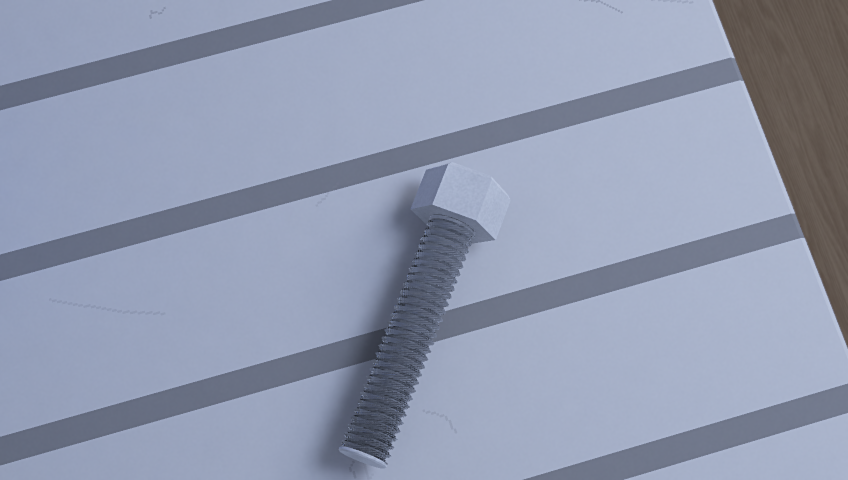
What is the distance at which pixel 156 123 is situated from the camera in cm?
45.0

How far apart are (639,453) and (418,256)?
0.302 ft

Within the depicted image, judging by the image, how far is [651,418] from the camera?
0.424 meters

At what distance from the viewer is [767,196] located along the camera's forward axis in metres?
0.445

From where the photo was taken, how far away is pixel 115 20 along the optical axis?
461 millimetres

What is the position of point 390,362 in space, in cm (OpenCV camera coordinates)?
(-1.0, 3.7, 40.9)

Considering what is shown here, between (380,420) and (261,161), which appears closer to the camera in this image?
(380,420)

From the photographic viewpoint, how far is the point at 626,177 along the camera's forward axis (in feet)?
1.465

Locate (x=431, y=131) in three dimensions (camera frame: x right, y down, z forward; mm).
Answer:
(2, -36, 450)

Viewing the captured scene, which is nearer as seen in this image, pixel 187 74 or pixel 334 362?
pixel 334 362

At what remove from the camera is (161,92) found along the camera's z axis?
0.453 meters

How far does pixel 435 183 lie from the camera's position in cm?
42.2

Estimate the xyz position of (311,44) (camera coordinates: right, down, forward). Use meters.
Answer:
(-0.038, -0.066, 0.459)

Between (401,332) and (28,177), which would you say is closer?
(401,332)

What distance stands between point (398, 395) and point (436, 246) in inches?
1.89

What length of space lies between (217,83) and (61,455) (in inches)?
5.18

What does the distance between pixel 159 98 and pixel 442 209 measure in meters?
0.107

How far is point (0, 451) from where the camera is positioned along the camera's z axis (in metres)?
0.418

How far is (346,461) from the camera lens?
41.9 centimetres

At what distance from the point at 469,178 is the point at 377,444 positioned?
0.283 ft

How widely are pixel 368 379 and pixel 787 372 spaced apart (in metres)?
0.133
